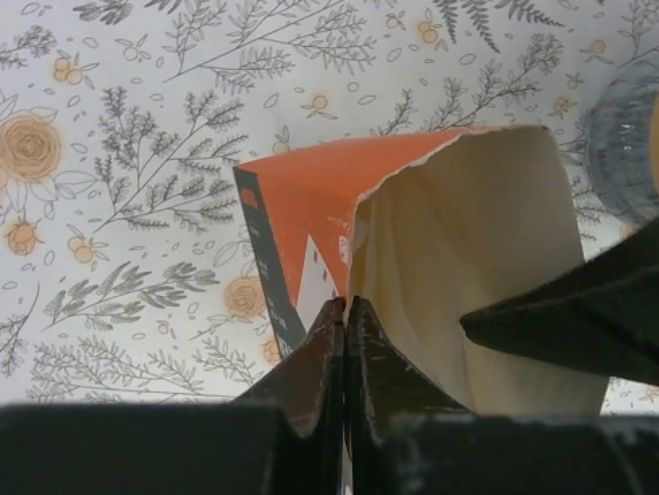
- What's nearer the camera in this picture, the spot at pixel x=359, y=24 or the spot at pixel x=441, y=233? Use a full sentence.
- Of the spot at pixel x=359, y=24 and the spot at pixel x=441, y=233, the one in front from the camera's view is the spot at pixel x=441, y=233.
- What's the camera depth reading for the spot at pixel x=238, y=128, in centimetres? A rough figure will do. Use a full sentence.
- The picture puts the spot at pixel x=238, y=128 at a depth of 32 centimetres.
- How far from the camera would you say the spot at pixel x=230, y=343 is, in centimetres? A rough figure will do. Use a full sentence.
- Relative to the camera, the spot at pixel x=230, y=343 sits at a depth of 34 centimetres.
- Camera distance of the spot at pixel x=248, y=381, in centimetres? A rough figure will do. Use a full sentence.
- The depth at the spot at pixel x=248, y=381 is 34 centimetres.
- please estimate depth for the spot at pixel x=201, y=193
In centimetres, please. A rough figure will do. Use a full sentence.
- As far as I can tell, the spot at pixel x=201, y=193 is 33 centimetres from the camera.
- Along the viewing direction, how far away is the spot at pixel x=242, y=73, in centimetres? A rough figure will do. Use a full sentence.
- Relative to the camera, the spot at pixel x=242, y=73 sits at a depth of 32 centimetres.
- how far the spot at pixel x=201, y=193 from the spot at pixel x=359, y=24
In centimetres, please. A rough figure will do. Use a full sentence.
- The spot at pixel x=201, y=193 and the spot at pixel x=359, y=24 are 14 centimetres apart.
